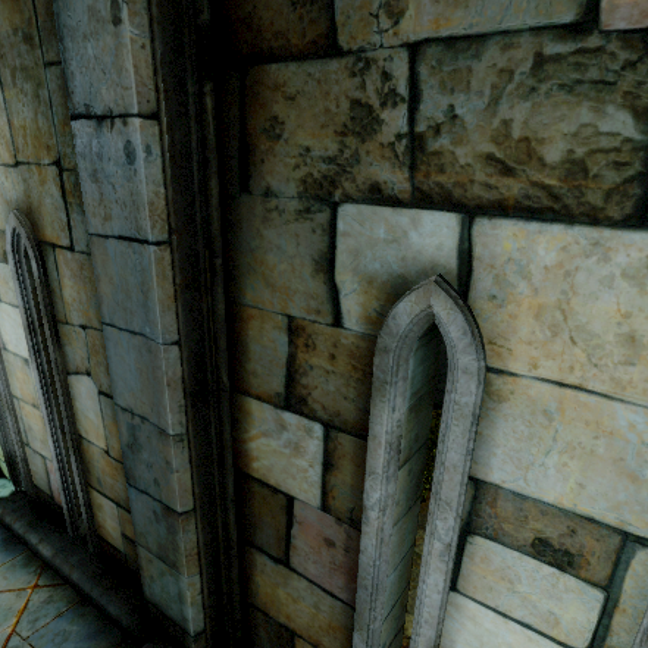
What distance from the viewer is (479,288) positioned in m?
1.41

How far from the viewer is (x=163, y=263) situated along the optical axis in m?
2.01

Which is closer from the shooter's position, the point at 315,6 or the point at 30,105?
the point at 315,6

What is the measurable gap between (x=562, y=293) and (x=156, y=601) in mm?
2896

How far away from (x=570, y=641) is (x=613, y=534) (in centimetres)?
47

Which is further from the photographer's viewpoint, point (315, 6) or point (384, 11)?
point (315, 6)

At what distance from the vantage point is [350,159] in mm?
1570

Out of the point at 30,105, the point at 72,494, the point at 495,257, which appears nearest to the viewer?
the point at 495,257

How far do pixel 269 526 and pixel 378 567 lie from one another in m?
0.64

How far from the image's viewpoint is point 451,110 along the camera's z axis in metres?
1.35

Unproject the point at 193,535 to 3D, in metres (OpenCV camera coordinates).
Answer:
(-0.70, 1.14, 2.46)

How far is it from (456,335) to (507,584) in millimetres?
922

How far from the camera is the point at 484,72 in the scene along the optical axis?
1286 mm

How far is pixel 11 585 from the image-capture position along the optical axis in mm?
3445

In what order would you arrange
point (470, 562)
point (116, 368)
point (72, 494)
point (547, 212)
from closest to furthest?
point (547, 212) < point (470, 562) < point (116, 368) < point (72, 494)

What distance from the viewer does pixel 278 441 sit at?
6.87 feet

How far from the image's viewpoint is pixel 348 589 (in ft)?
6.75

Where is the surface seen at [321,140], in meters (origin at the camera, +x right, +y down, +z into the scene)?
(-0.01, -0.60, 1.62)

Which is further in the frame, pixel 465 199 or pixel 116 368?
pixel 116 368

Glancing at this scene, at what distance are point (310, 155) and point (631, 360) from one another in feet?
3.83

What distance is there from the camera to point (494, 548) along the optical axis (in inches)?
62.2

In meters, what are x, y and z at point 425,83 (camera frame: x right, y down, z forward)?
(0.29, -0.67, 1.38)

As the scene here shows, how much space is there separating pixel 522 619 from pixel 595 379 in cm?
94
